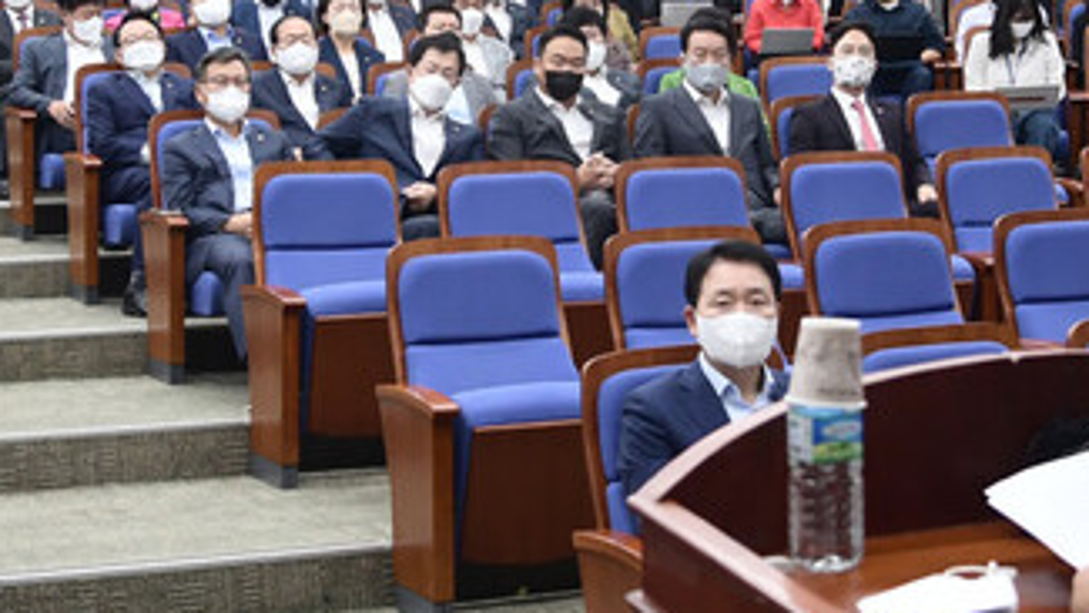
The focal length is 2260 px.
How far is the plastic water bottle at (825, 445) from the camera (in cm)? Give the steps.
Edges: (827, 317), (824, 572)
Real size ≈ 16.5 cm
Apparent size = √((827 - 824)² + (572 - 317)²) = 255 px
Distance from the camera = focal length · real size / apparent size = 2260 · 16.5 / 255 = 146.2 cm
